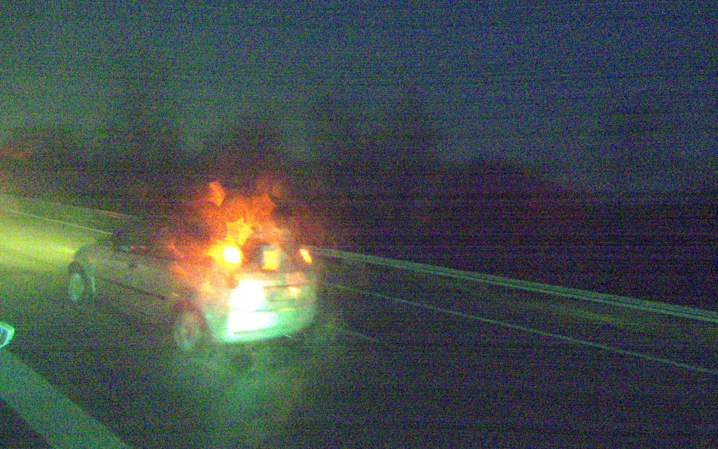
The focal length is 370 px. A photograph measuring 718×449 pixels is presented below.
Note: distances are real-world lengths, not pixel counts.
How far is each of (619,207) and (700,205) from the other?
9.58ft

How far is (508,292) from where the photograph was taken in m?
14.5

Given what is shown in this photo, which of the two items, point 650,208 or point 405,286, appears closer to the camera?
point 405,286

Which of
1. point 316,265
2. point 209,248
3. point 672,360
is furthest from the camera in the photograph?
point 672,360

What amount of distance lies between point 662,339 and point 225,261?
417 inches

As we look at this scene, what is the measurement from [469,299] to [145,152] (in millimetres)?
31804

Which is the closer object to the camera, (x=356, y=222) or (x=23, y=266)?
(x=23, y=266)

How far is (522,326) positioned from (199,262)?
6960 millimetres

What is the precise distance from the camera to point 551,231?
20424 mm

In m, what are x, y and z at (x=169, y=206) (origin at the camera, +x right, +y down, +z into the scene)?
(-15.83, -2.26, 30.64)

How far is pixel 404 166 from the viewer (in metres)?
21.5

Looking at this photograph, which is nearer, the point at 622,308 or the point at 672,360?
the point at 672,360

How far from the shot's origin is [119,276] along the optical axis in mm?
4528

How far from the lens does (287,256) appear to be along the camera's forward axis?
3377mm

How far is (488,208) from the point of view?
17494 millimetres

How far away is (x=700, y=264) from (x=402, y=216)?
13.7 meters

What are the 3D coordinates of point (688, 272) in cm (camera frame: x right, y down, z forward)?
(1343, 148, 1511)

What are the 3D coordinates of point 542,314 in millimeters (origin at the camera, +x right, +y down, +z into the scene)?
(5258, 2217, 10698)

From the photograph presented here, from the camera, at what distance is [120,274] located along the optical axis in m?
4.51

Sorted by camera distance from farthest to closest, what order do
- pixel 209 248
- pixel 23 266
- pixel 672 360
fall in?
pixel 23 266
pixel 672 360
pixel 209 248

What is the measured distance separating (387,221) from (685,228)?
15275 millimetres

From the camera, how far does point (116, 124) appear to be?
97.4 feet

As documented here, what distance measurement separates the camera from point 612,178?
18.2 meters
